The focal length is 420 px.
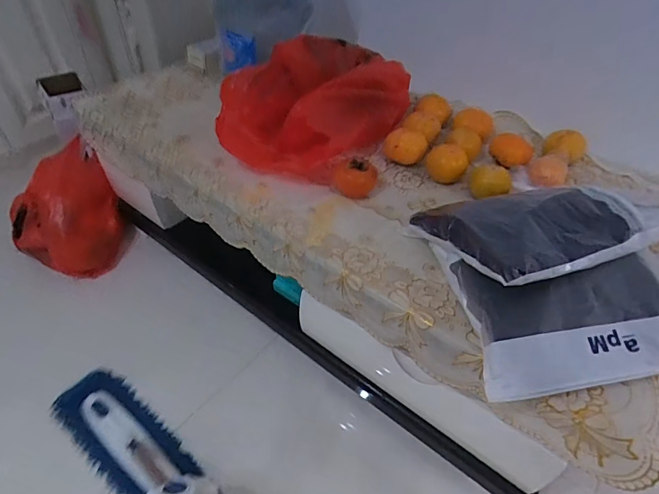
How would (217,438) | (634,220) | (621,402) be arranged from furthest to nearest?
1. (217,438)
2. (634,220)
3. (621,402)

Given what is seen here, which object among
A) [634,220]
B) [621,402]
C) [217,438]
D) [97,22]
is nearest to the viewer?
[621,402]

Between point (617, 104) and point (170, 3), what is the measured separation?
1.138m

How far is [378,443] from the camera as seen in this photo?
3.062ft

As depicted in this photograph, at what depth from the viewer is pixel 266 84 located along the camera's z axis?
2.860 feet

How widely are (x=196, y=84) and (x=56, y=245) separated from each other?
2.036 feet

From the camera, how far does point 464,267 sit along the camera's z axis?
65.4cm

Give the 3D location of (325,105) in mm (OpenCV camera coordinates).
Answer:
(-8, -301, 899)

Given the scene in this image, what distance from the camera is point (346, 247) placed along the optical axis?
77.4cm

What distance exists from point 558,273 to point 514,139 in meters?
0.468

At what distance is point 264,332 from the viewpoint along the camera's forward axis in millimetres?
1085

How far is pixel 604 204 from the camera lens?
673mm

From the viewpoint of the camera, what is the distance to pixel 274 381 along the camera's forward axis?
100.3cm

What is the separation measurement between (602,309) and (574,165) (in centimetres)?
49.2

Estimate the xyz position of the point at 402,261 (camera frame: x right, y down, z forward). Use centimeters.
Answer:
(13.1, 2.5, 76.4)

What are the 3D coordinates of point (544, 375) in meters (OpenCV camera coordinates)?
(0.291, 0.175, 0.575)

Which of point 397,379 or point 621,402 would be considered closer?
point 621,402

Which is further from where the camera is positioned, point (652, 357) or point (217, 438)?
point (217, 438)

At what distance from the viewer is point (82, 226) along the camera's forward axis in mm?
1196

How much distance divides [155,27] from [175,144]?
1.723 feet

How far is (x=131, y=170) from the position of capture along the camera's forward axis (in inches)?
41.64

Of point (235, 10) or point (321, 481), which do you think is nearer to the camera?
point (321, 481)

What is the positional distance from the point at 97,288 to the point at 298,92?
81.2 cm
